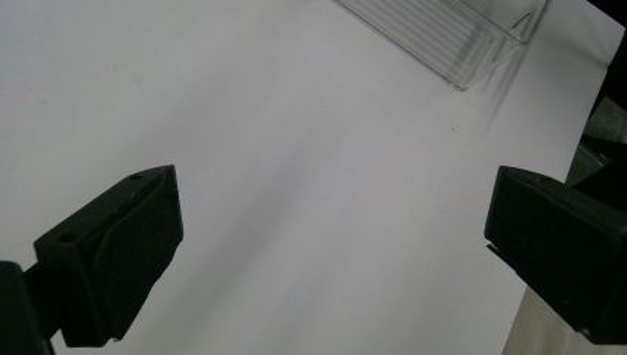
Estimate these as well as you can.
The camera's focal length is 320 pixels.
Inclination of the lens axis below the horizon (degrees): 69
